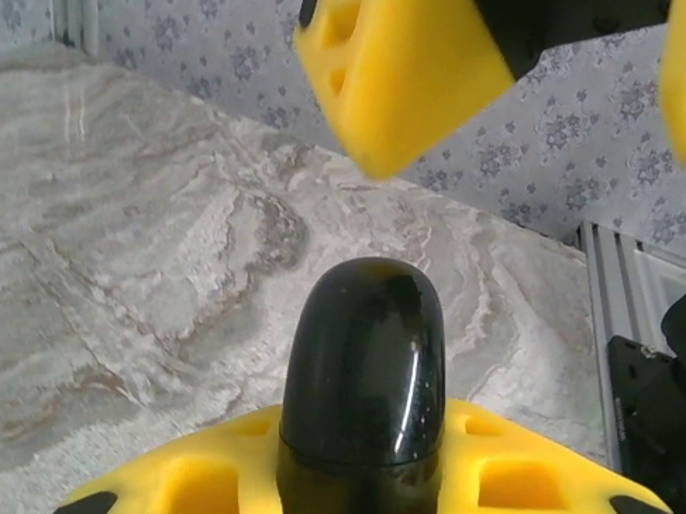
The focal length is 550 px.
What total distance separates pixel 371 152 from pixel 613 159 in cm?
63.6

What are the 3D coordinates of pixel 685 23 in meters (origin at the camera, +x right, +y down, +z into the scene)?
(0.040, -0.027, 0.062)

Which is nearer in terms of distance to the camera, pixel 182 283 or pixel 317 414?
pixel 317 414

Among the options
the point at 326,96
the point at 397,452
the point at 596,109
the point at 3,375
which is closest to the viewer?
the point at 397,452

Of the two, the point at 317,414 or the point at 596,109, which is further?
the point at 596,109

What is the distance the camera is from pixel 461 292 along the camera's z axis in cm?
52.6

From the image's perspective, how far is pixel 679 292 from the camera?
62.7cm

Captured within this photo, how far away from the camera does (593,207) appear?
0.690 meters

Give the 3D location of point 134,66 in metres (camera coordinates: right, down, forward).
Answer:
(-0.296, -0.270, 0.773)

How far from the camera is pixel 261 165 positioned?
60.2 centimetres

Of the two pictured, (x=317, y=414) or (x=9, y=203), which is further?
(x=9, y=203)

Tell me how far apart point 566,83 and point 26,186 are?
565mm

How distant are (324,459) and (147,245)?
435mm

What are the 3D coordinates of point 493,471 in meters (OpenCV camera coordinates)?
(0.019, 0.027, 0.070)

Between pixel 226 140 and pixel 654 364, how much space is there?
1.607ft

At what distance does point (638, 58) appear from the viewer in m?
0.578

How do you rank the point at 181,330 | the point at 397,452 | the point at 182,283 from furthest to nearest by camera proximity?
the point at 182,283 → the point at 181,330 → the point at 397,452

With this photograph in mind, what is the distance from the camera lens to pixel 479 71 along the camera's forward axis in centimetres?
13.2

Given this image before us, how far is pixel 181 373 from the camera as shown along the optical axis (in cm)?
38.2

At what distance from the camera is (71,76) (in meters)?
0.638

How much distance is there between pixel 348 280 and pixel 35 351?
36.0 centimetres

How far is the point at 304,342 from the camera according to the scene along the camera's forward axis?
0.070m

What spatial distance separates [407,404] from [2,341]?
38.1 centimetres
